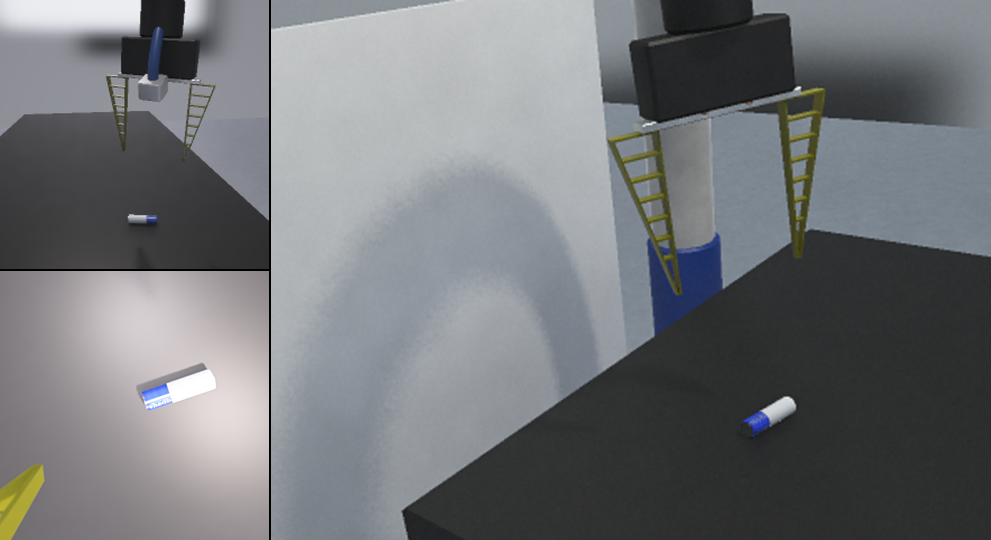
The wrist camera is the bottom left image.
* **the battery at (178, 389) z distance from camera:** 231 mm
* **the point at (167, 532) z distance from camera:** 285 mm
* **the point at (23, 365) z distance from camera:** 236 mm
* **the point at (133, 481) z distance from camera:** 268 mm
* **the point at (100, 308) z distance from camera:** 226 mm
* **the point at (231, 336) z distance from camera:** 234 mm
